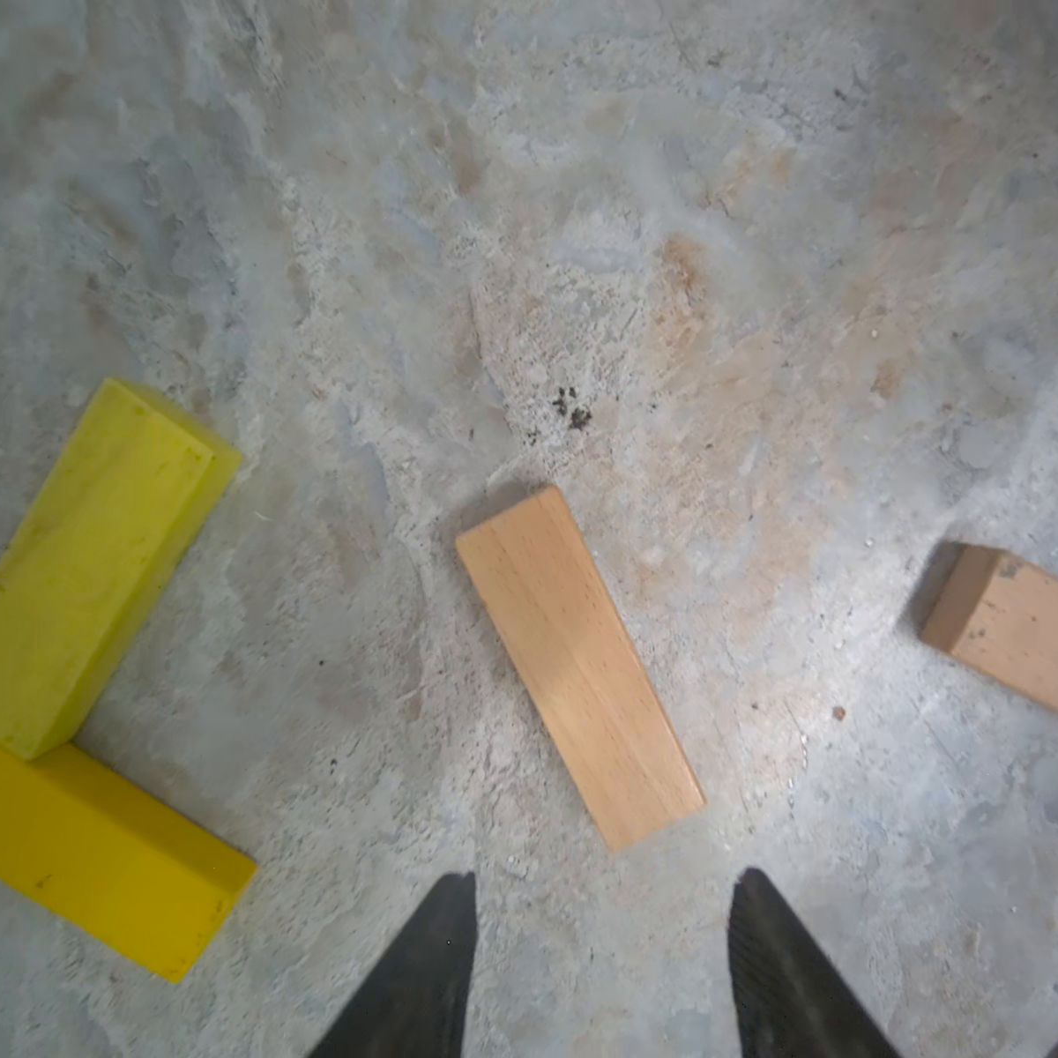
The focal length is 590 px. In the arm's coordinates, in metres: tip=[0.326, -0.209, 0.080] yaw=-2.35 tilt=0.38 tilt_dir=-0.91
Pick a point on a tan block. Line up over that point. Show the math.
Tan block: at (579, 669)
Spot straight below the gripper: (594, 748)
Error right in the image ≈ -0.003 m
Error up in the image ≈ 0.019 m
Image right, in the arm's axes = (cos(yaw), sin(yaw)) = (cos(-2.35), sin(-2.35)) = (-0.703, -0.711)
Image up, in the arm's axes = (-sin(yaw), cos(yaw)) = (0.711, -0.703)
Move = error right × image right + error up × image up = -0.003 × (-0.703, -0.711) + 0.019 × (0.711, -0.703) = (0.016, -0.011) m
New position = tip + move = (0.326, -0.209) + (0.016, -0.011) = (0.342, -0.220) m
Length of the move = √(0.016² + (-0.011)²) = 0.019 m
Lined up already (within 0.02 m)? 0.019 < 0.02, so yes
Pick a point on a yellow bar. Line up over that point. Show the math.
Yellow bar: at (75, 567)
Spot straight below the gripper: (594, 748)
Error right in the image ≈ -0.121 m
Error up in the image ≈ 0.044 m
Image right, in the arm's axes = (cos(yaw), sin(yaw)) = (cos(-2.35), sin(-2.35)) = (-0.703, -0.711)
Image up, in the arm's axes = (-sin(yaw), cos(yaw)) = (0.711, -0.703)
Move = error right × image right + error up × image up = -0.121 × (-0.703, -0.711) + 0.044 × (0.711, -0.703) = (0.116, 0.055) m
New position = tip + move = (0.326, -0.209) + (0.116, 0.055) = (0.442, -0.154) m
Length of the move = √(0.116² + 0.055²) = 0.128 m
Lined up already (within 0.02 m)? 0.128 ≥ 0.02, so no
